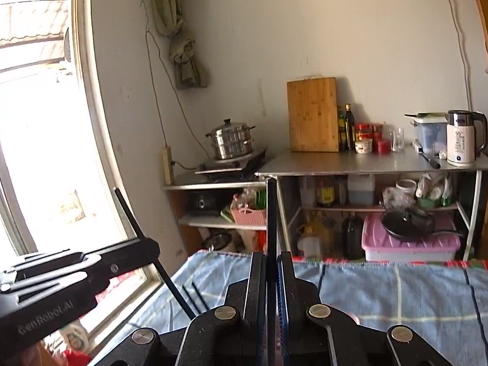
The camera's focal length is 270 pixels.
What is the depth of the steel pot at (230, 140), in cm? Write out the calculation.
Real size ≈ 23.6 cm
Edges: (211, 144), (250, 132)
Apparent size = sqrt((250 - 211)^2 + (144 - 132)^2) = 41 px
Distance from the camera = focal length * real size / apparent size = 270 * 23.6 / 41 = 155.4 cm
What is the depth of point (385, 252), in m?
1.202
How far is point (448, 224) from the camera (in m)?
1.195
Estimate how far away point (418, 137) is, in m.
1.319
